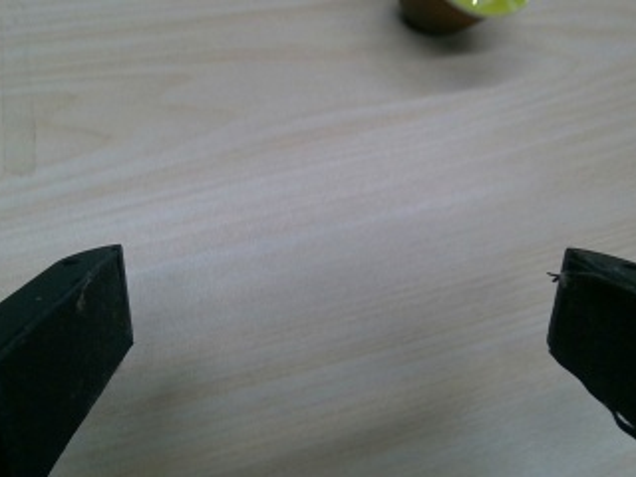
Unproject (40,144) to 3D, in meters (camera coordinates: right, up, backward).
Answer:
(-0.090, 0.031, -0.135)

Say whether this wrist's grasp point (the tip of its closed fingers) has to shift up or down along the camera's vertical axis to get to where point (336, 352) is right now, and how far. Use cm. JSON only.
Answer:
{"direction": "down", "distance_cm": 2.3}

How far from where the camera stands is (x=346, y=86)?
16.0 centimetres

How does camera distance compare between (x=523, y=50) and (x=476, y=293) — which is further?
(x=523, y=50)

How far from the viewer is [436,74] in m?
0.168

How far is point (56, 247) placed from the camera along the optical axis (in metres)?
0.120

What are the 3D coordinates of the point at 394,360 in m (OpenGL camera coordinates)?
(0.020, -0.032, -0.115)

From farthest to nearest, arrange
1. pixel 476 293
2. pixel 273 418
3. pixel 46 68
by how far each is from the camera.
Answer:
pixel 46 68, pixel 476 293, pixel 273 418

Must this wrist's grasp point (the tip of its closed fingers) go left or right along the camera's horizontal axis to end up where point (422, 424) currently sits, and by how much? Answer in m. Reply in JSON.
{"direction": "right", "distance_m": 0.021}

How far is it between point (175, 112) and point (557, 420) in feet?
0.478

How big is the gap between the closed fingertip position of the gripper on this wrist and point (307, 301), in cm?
1.4

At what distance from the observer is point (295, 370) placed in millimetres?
111

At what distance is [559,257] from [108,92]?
15.8 cm

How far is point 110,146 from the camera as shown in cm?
13.7

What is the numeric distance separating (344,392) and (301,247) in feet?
0.138

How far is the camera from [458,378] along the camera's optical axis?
0.374ft

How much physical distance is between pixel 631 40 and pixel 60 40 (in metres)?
0.234

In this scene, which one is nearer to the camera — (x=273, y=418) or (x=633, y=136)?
(x=273, y=418)

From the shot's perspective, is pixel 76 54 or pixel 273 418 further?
pixel 76 54

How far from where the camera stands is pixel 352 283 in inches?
4.85

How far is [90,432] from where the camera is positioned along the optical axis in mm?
99

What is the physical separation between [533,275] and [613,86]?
0.326ft

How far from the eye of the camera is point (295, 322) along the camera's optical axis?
0.382 feet

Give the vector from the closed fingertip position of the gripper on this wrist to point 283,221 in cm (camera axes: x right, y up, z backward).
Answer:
(-1.5, 1.3, -1.7)

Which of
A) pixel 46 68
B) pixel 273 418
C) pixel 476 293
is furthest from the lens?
pixel 46 68

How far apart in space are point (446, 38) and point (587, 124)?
0.064 m

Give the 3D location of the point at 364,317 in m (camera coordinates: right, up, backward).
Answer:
(0.013, -0.022, -0.119)
